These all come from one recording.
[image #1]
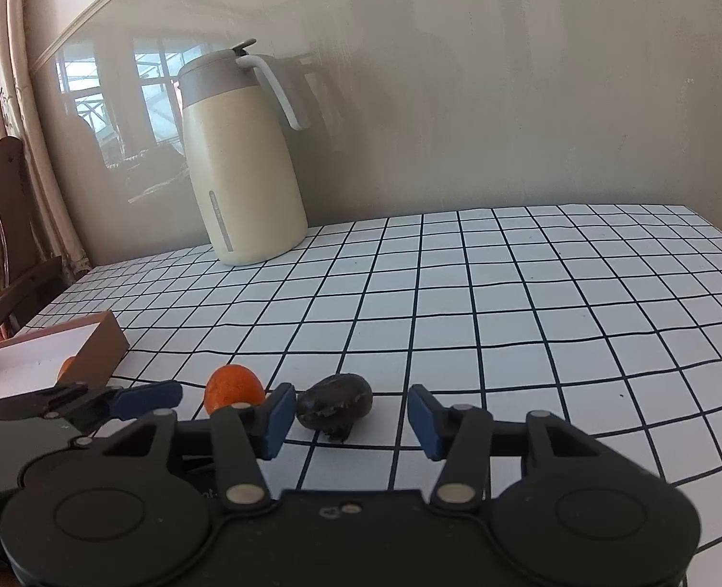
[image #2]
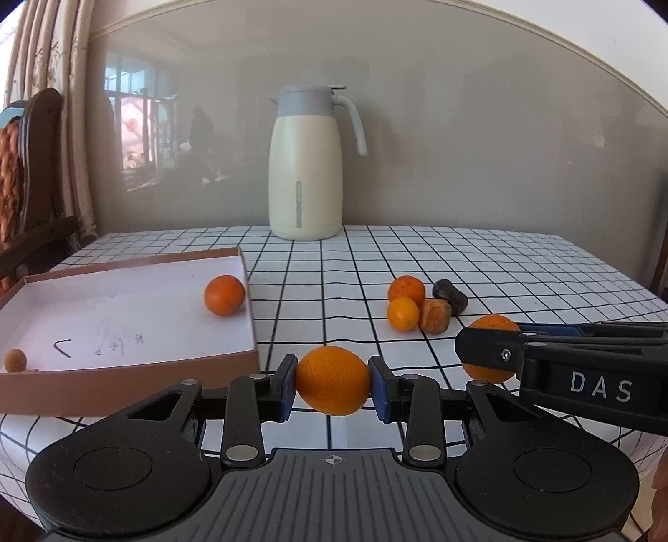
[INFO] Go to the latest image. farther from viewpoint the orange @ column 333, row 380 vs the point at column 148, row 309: the point at column 148, row 309
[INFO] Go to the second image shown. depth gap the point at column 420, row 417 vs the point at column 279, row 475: 0.8 in
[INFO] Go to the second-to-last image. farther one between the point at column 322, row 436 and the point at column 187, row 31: the point at column 187, row 31
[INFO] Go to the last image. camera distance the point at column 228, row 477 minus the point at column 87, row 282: -10.0 in
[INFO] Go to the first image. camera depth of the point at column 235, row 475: 2.4 in
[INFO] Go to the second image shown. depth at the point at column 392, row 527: 1.6 in
